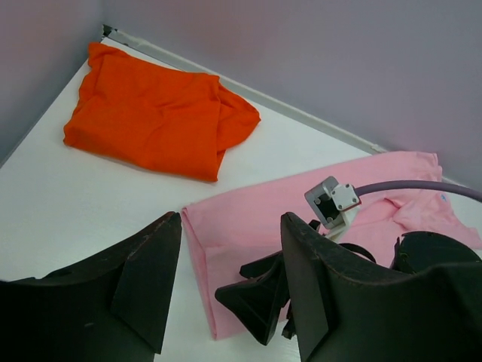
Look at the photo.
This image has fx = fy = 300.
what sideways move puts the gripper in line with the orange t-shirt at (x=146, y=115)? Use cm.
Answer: 14.5 left
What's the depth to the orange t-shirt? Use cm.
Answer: 46.0
